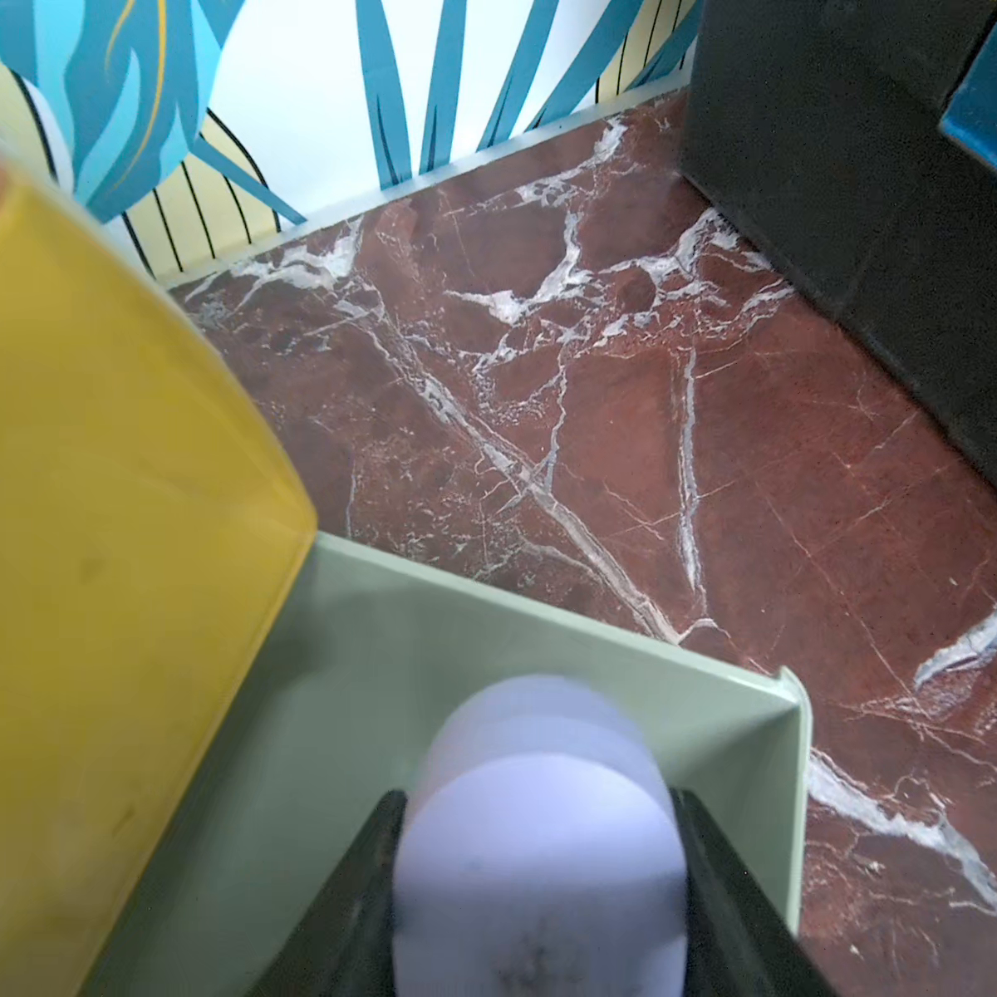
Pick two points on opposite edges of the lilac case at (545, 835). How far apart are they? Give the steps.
Physical span ~ 3.7 cm
Edge pixels: (402, 835), (680, 835)
Span in pixels = 680 - 402 = 278 px
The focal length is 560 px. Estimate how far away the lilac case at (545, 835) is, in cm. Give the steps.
Distance = focal length * physical span / span in pixels = 560 * 3.7 / 278 = 7.5 cm
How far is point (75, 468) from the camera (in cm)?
7.1
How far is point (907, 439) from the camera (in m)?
0.248
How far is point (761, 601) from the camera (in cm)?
22.0
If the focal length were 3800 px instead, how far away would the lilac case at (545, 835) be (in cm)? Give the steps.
Distance = focal length * physical span / span in pixels = 3800 * 3.7 / 278 = 50.6 cm
